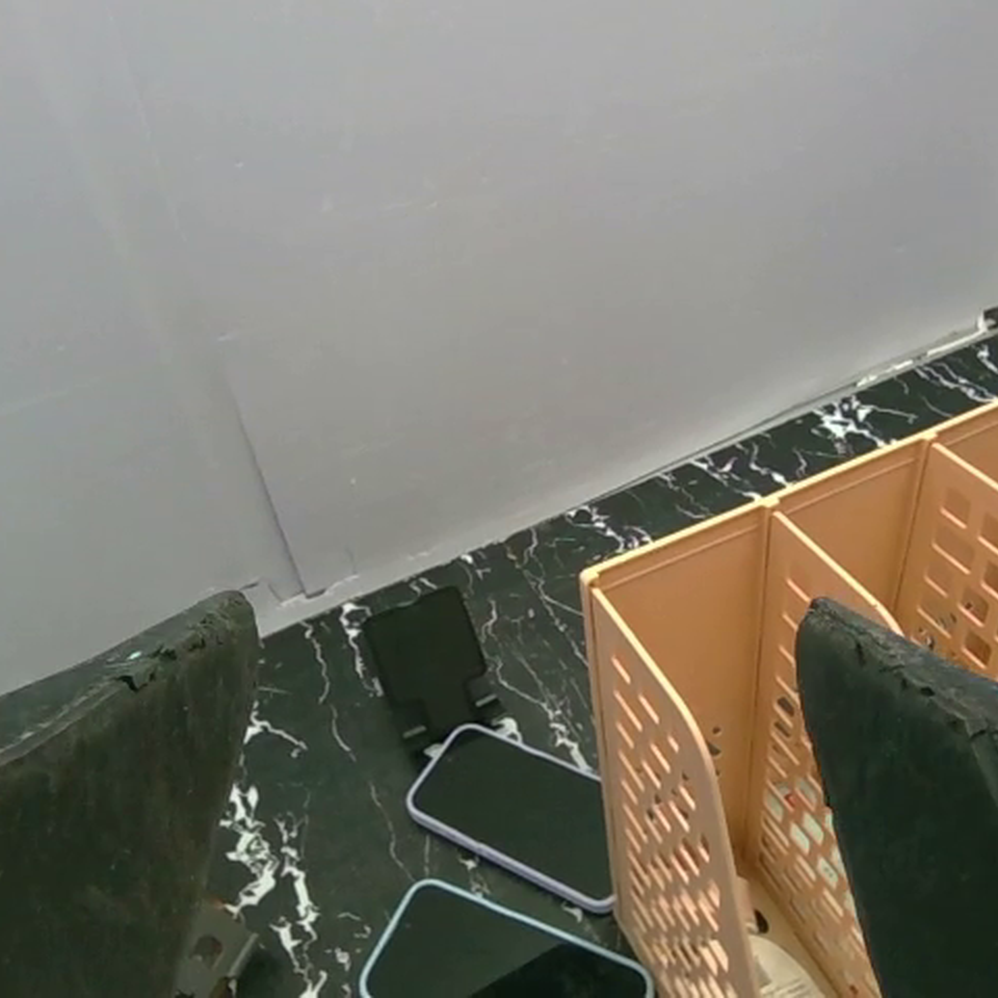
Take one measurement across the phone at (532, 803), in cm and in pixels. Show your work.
Physical span ≈ 7.4 cm
Opposite edges: (502, 865), (555, 759)
Apparent span = √((555 − 502)² + (865 − 759)²) = 119 px
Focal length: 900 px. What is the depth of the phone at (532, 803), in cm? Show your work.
Depth = focal length × physical span ÷ apparent span = 900 × 7.4 ÷ 119 = 56.0 cm
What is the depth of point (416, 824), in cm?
57.0
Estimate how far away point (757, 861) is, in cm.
48.5
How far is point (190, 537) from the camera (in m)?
0.668
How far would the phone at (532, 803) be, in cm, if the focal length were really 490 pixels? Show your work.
Depth = focal length × physical span ÷ apparent span = 490 × 7.4 ÷ 119 = 30.5 cm
